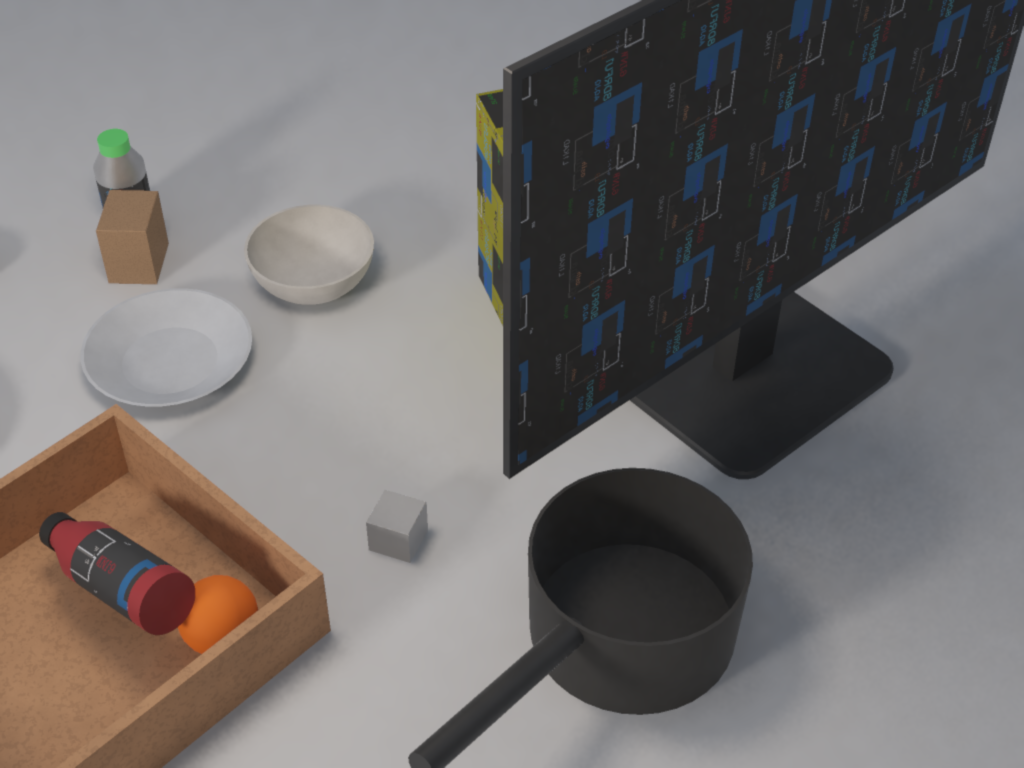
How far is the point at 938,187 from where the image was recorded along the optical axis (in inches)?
56.92

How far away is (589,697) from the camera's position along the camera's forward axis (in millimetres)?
1164

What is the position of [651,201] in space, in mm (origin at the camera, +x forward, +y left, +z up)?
(1121, -102, 134)

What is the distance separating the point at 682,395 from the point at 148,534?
48.6 centimetres

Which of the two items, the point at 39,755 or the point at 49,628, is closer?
the point at 39,755

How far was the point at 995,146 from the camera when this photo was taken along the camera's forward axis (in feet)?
5.476

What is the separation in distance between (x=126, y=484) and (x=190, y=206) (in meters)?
0.383

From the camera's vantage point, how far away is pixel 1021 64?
5.839ft

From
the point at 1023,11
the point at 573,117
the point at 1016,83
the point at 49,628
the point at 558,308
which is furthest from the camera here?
the point at 1016,83

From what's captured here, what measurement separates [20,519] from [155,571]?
190 millimetres

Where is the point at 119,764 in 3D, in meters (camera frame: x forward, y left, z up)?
(1.087, 0.279, -0.271)

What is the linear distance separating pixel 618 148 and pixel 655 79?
53mm

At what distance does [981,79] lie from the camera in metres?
1.380

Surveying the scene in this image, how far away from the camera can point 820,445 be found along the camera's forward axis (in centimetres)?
136.0

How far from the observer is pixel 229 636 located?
1123 mm

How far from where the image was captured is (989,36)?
1.343 meters

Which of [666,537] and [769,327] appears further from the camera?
[769,327]
